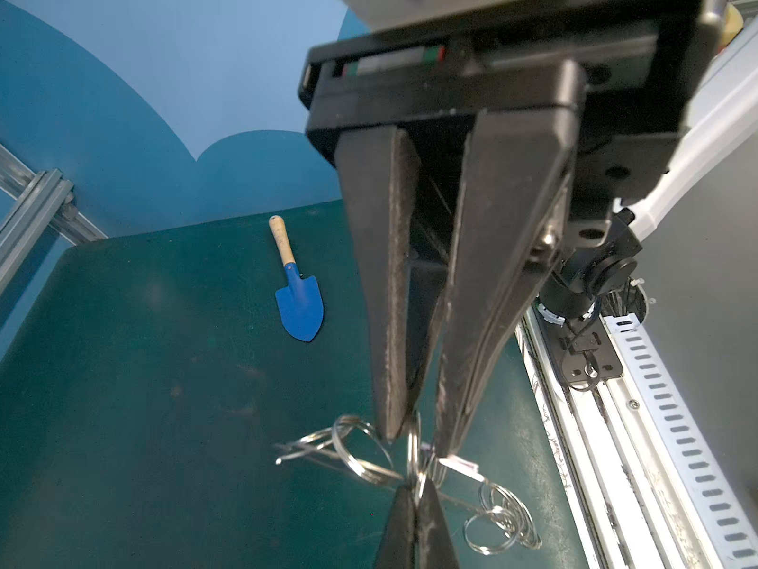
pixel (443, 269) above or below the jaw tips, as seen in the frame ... above
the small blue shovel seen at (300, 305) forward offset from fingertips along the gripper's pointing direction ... 339 mm
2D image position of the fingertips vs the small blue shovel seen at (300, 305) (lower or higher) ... lower
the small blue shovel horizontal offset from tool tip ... left 148 mm
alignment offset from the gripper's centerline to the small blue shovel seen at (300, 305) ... left 148 mm / down 96 mm
